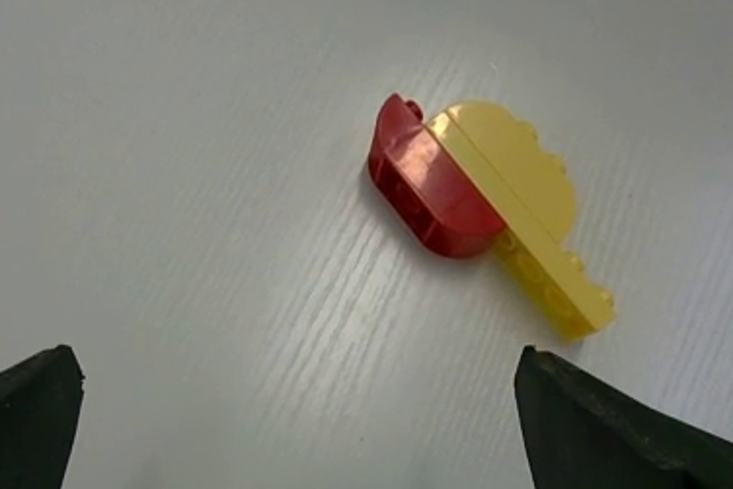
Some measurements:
What side-to-side motion aligns the claw with the red plastic brick at <424, 180> (cm)? Roughly is fine. Leave out the unit. Use signs: + is right. 4
By how much should the gripper move forward to bring its tips level with the red plastic brick at <424, 180> (cm)? Roughly is fine. Leave out the unit. 12
Fingertips to the yellow plastic brick at <533, 219>: how far (cm)? Roughly is fine. Leave out the unit. 14
